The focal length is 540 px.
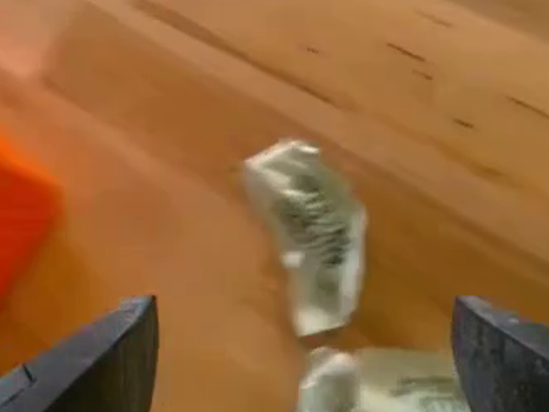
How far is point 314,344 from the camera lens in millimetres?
171

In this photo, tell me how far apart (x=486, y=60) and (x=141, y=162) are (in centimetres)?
12.1

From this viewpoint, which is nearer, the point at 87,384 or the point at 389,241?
the point at 87,384

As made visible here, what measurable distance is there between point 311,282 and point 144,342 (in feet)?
0.285

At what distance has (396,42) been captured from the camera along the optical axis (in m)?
0.179

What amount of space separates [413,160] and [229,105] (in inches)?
2.59

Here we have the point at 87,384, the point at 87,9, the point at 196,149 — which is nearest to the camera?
the point at 87,384

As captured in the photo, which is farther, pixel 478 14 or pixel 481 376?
pixel 478 14

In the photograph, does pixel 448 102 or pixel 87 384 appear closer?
pixel 87 384

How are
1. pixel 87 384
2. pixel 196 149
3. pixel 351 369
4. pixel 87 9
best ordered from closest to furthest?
1. pixel 87 384
2. pixel 351 369
3. pixel 196 149
4. pixel 87 9

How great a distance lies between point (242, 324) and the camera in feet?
0.584

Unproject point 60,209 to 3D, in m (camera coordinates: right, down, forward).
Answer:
(-0.081, 0.001, 0.202)

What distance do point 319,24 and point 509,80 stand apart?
0.064 metres

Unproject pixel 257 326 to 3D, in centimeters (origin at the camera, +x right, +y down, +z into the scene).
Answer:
(-0.6, 3.9, 17.7)

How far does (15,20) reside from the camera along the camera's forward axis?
0.728 ft

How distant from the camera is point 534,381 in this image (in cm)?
7.9

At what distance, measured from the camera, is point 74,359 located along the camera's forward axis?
2.98 inches

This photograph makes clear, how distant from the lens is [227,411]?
17.5cm

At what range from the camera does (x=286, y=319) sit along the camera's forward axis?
174mm

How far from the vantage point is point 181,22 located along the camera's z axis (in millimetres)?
202

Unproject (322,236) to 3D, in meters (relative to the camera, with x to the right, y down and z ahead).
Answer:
(0.015, 0.010, 0.175)

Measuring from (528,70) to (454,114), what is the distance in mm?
25

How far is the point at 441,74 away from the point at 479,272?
6.3 centimetres
